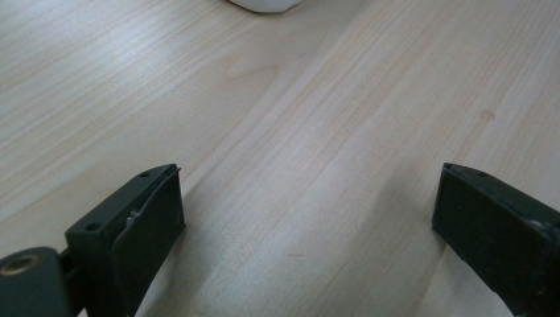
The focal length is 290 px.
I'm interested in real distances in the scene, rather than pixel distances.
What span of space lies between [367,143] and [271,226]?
0.055 meters

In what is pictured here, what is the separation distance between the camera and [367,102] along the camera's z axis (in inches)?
5.10

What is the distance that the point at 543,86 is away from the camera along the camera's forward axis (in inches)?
5.28

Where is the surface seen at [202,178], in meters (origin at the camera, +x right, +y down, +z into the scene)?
(-0.035, 0.008, 0.128)

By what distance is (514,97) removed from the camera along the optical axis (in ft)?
0.432

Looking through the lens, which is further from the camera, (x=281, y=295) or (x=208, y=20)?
(x=208, y=20)

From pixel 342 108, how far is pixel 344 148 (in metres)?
0.019

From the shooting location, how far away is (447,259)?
112mm

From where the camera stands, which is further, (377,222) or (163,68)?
(163,68)

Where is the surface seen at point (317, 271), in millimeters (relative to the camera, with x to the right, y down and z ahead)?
(14, 44, 112)

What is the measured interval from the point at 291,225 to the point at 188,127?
0.066m

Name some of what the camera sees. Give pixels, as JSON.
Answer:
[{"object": "white bin", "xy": [264, 4]}]

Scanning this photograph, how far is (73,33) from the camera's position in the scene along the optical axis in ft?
0.500

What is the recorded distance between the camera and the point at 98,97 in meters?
0.142

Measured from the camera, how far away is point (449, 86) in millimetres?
133

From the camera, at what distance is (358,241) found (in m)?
0.115

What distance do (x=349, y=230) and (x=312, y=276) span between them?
2.4 cm
